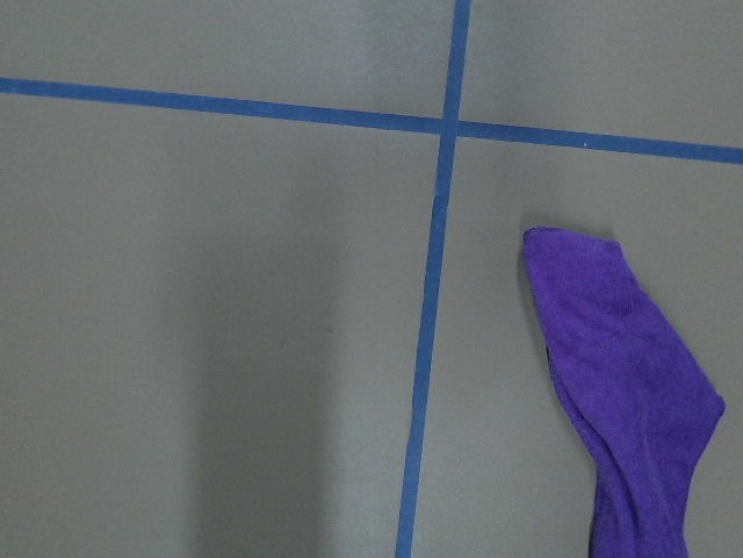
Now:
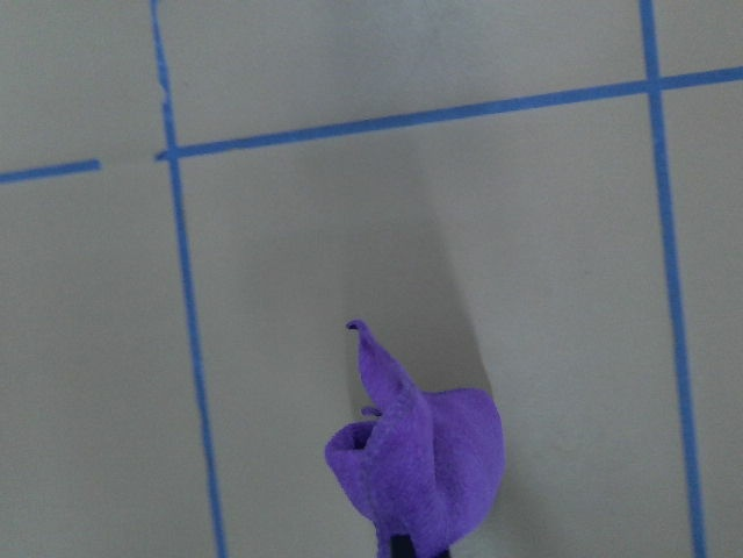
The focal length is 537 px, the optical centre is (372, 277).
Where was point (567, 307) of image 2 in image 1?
[310, 373]
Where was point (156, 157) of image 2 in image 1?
out of view
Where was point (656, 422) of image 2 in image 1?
[386, 531]
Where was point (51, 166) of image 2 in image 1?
out of view
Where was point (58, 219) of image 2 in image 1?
out of view
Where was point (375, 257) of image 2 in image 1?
[92, 265]
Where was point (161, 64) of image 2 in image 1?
out of view
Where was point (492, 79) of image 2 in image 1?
[276, 79]
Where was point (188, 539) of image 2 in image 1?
out of view
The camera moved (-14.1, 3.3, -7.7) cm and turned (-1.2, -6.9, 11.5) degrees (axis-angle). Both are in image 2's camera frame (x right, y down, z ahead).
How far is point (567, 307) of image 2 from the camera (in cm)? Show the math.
Match in image 1: (310, 373)
Lens distortion: small
Corrected for the turn = (310, 373) rotated by (1.2, 6.9, -11.5) degrees = (394, 365)
Shift in x = 394 - 567 = -173 px
Pixels from centre = 394 - 372 = 22 px
Depth = (focal length · move right - pixels from centre · move ahead) / shift = (537 · (-14.1) - 22 · (-7.7)) / (-173) = (-7571.7 - (-169.4)) / (-173) = -7402.3 / (-173) = 42.8 cm
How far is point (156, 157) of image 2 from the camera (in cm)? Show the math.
Match in image 1: out of view, so can't triangulate
Depth ≈ 47.4 cm
